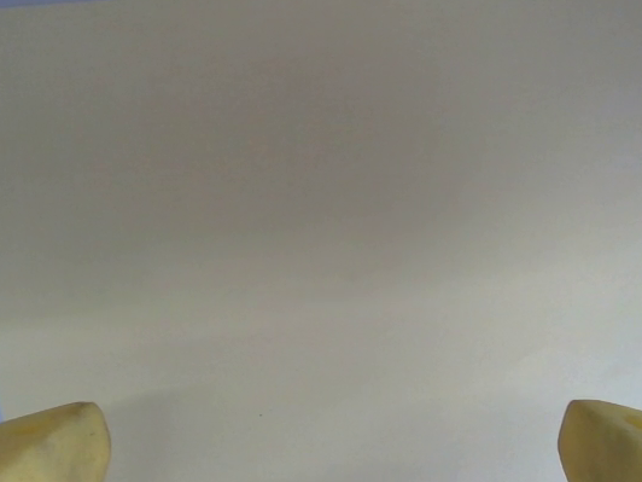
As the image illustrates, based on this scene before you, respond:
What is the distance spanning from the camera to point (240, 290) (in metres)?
0.127

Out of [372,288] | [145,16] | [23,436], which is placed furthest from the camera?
[372,288]

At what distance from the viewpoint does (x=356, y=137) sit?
119mm

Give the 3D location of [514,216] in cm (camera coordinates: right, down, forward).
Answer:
(5.2, -0.7, 12.8)

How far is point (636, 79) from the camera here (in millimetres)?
122

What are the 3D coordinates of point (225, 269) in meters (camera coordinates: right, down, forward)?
(-0.025, 0.008, 0.125)

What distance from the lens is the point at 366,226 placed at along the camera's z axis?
12.5 cm

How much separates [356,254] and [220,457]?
0.073 meters

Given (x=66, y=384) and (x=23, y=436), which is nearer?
(x=23, y=436)

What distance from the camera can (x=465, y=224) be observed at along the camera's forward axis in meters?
0.127

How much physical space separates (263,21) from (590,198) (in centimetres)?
9.7

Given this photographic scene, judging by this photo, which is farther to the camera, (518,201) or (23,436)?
(518,201)

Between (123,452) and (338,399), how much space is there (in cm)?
6.4

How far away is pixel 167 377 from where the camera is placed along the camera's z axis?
131 millimetres

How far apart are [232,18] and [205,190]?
0.041 meters

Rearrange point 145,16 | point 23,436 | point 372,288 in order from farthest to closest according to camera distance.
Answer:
1. point 372,288
2. point 145,16
3. point 23,436

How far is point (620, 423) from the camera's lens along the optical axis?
0.252 ft

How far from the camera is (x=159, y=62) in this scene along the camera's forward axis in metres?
0.112

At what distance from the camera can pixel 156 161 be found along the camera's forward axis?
117 millimetres

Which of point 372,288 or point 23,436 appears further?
point 372,288

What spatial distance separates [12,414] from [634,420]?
149mm

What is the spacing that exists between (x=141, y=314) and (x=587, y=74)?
131 millimetres

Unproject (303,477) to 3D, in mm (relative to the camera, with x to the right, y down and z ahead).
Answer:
(-5, 72, 142)
